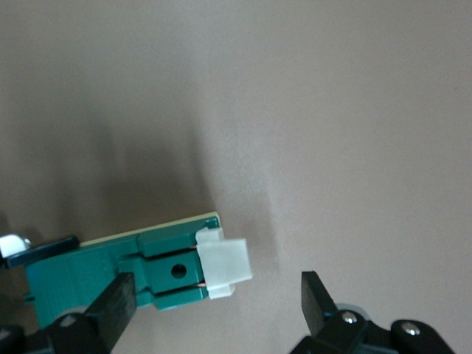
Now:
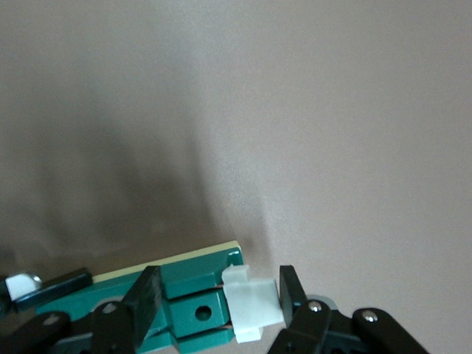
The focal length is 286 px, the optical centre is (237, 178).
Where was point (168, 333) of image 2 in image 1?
[148, 293]
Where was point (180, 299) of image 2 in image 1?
[157, 258]
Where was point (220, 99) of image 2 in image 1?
[202, 77]
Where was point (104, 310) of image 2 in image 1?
on the gripper
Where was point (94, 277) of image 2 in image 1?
[82, 243]
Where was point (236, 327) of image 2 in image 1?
[208, 283]
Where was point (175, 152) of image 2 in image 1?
[158, 126]
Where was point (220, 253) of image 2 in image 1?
[199, 221]
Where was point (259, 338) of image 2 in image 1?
[229, 294]
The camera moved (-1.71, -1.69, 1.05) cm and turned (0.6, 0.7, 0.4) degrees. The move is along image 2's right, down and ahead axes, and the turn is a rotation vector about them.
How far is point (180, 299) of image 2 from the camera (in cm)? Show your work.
In image 1: (157, 258)
Lens distortion: small
Corrected for the turn = (157, 258) rotated by (-0.6, -0.7, -0.4) degrees = (154, 262)
Parallax in y = 262 - 299 = -37 px
Pixels from centre = 262 - 178 = 84 px
Depth = (focal length * move down - pixels from centre * move ahead) / parallax = (286 * (-1.69) - 84 * 1.05) / (-37) = (-483.34 - 88.2) / (-37) = -571.54 / (-37) = 15.4 cm
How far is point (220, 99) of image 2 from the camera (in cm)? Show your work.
In image 1: (202, 77)
Lens distortion: small
Corrected for the turn = (202, 77) rotated by (-0.6, -0.7, -0.4) degrees = (198, 80)
Parallax in x = 198 - 220 = -22 px
Pixels from centre = 198 - 237 = -39 px
Depth = (focal length * move right - pixels from centre * move ahead) / parallax = (286 * (-1.71) - (-39) * 1.05) / (-22) = (-489.06 - (-40.95)) / (-22) = -448.11 / (-22) = 20.4 cm
